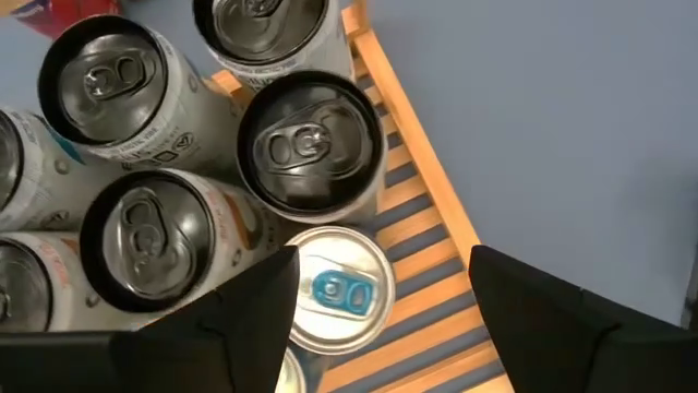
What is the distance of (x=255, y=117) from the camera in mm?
130

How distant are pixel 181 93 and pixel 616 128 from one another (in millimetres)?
299

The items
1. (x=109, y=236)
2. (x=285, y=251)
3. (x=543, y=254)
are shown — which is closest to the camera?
(x=285, y=251)

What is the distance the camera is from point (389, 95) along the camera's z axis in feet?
0.846

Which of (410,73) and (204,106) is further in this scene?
(410,73)

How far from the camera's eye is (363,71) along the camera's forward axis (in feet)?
0.897

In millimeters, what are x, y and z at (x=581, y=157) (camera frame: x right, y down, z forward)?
(174, -32, 265)

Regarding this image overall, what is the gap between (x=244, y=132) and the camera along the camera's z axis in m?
0.129

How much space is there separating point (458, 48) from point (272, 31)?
0.668 feet

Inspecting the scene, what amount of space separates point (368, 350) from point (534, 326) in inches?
7.96

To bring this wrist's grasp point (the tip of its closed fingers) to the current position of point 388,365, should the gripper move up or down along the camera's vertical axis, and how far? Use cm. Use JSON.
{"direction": "down", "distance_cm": 9.9}

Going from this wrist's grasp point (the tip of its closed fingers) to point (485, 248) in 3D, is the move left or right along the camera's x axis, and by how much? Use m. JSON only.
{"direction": "right", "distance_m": 0.028}

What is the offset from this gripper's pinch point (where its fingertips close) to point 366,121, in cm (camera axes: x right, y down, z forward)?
(-0.5, -4.7, 1.7)

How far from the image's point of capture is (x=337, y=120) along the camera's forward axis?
126 millimetres

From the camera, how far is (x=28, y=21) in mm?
254

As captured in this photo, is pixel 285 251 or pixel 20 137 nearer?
pixel 285 251

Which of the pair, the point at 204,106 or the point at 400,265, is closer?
the point at 204,106

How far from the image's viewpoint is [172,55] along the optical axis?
0.433 ft

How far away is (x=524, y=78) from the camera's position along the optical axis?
277 mm

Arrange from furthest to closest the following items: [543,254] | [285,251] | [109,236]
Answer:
1. [543,254]
2. [109,236]
3. [285,251]

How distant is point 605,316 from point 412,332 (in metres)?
0.205

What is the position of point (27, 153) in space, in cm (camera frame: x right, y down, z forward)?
(-12.1, -1.7, 13.0)

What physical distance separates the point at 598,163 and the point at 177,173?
28.5 centimetres

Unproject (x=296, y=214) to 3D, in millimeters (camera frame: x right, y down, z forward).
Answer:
(-20, 5, 126)

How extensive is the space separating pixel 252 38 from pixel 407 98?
150 millimetres

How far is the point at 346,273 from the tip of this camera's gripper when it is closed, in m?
0.039

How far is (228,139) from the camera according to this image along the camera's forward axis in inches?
7.01
